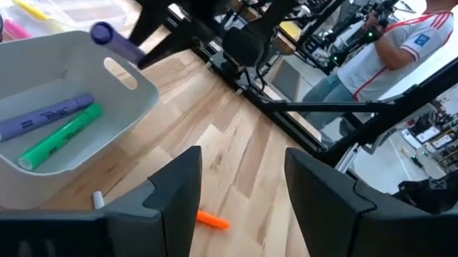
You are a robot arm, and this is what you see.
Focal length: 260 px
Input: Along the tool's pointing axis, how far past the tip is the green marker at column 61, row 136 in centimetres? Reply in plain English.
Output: About 17 centimeters.
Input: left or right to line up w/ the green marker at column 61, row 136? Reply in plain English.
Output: Left, as far as I can tell.
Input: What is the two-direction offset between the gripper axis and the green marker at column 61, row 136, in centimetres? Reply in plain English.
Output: Shift 19 centimeters to the left and 7 centimeters down.
